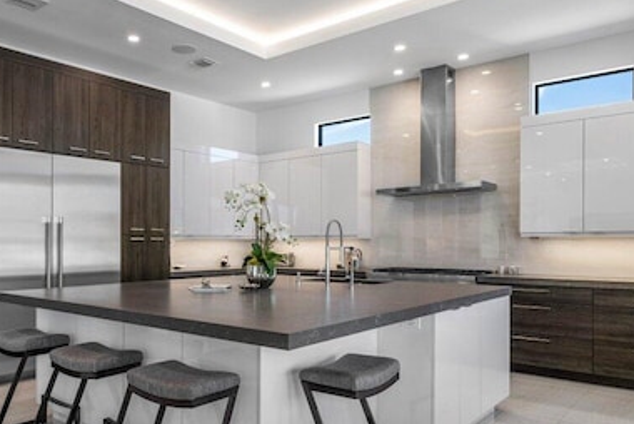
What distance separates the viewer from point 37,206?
4374 mm

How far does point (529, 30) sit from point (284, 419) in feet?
13.7

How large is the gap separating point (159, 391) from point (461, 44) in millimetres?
4433

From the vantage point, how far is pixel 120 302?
2603 mm

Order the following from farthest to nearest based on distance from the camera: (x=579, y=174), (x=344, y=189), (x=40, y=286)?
(x=344, y=189) > (x=579, y=174) > (x=40, y=286)

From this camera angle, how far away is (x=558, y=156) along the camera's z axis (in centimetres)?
531

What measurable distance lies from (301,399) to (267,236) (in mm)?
1150

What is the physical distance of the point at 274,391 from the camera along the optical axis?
7.62 ft

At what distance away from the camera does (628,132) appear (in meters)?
5.04

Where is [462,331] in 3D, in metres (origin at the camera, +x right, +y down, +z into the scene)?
(0.81, 0.69, 3.22)

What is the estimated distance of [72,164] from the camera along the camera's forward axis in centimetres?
468

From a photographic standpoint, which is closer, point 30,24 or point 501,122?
point 30,24

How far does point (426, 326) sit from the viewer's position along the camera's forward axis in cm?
290

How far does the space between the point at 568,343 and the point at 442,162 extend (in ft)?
7.05

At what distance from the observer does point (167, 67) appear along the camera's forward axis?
18.5 ft

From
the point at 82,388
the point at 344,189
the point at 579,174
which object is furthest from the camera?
the point at 344,189

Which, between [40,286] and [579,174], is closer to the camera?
[40,286]

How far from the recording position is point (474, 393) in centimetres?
335

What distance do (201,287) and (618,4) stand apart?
3.87 metres

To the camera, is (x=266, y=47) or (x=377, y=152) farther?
(x=377, y=152)

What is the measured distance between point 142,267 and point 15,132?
1703 millimetres

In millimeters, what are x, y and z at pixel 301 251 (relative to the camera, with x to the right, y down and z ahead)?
(-236, 533, 7344)

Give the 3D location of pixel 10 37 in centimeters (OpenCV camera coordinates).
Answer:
(-269, -153, 464)
